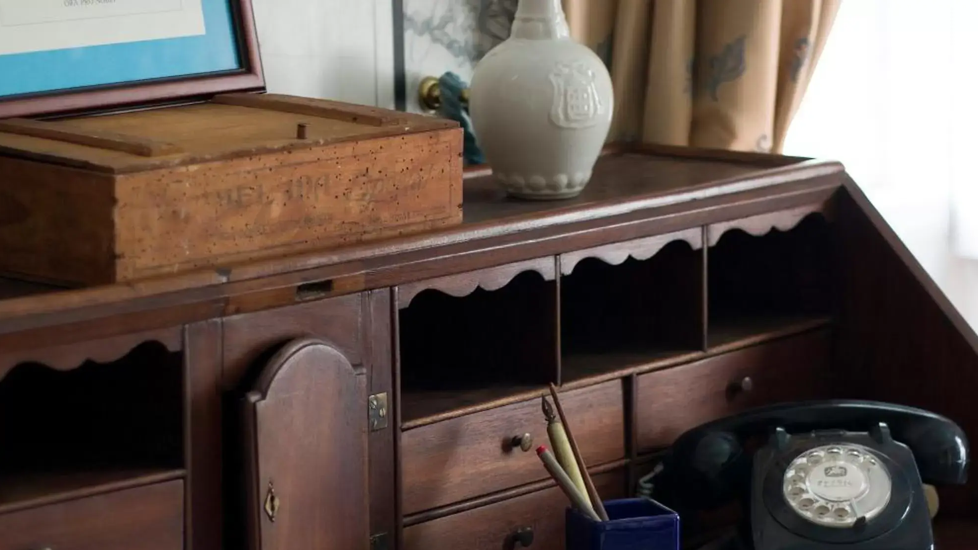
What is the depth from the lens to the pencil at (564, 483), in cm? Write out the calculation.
Edges: (535, 447), (596, 521)
Real size across the view ≈ 7.0 cm
Apparent size = √((596 − 535)² + (521 − 447)²) = 96 px
Focal length ≈ 3550 px
Depth = focal length × real size / apparent size = 3550 × 7.0 / 96 = 258.9 cm
